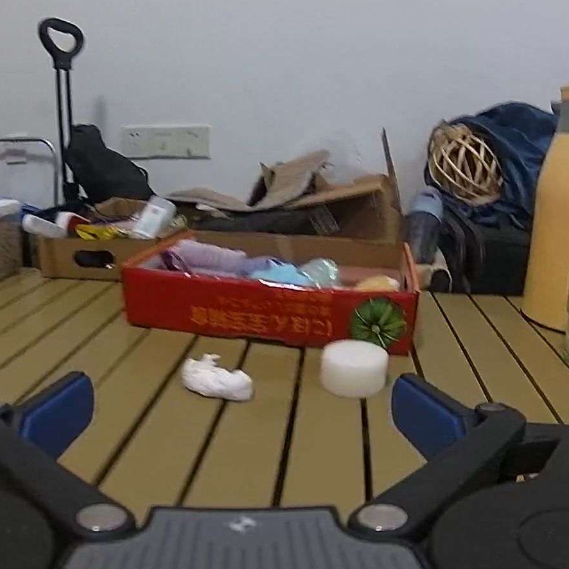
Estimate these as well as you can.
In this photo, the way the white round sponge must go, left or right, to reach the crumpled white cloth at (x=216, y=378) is left.
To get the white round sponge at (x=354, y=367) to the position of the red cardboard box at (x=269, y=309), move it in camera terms 67 millimeters left, 40 millimeters up and 101 millimeters forward.
